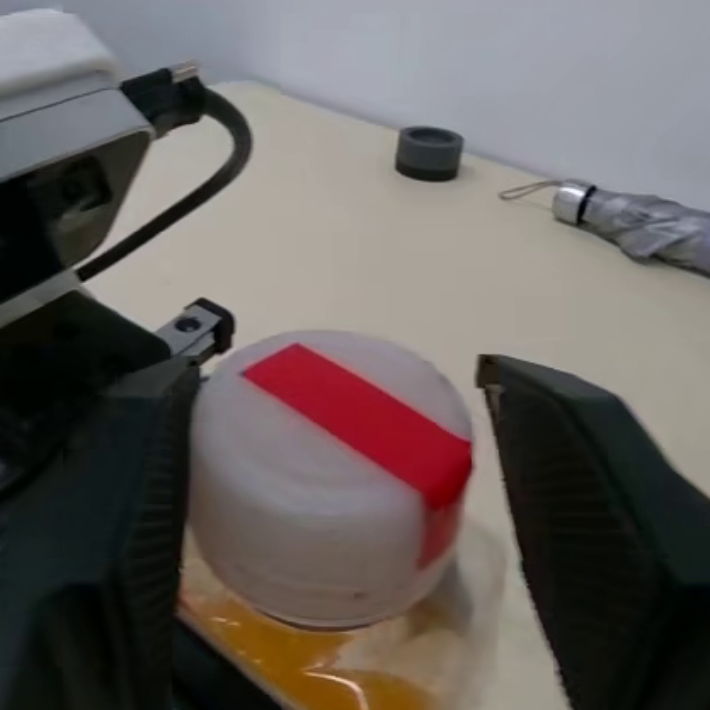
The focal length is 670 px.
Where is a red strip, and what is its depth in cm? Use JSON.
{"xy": [429, 458], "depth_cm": 9.2}
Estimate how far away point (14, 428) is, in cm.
13.0
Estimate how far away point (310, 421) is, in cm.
9.5
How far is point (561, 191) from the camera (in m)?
0.544
